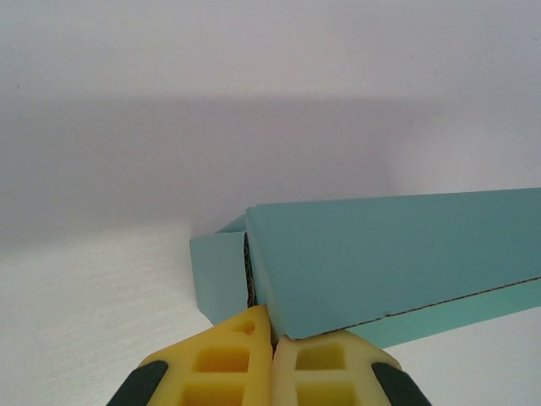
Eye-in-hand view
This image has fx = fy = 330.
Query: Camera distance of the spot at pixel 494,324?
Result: around 26.6 centimeters
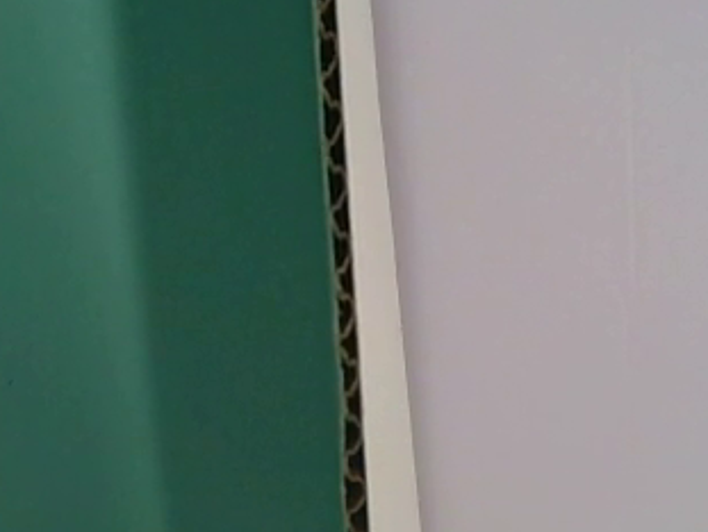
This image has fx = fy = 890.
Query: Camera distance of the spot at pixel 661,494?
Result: around 21.2 centimeters
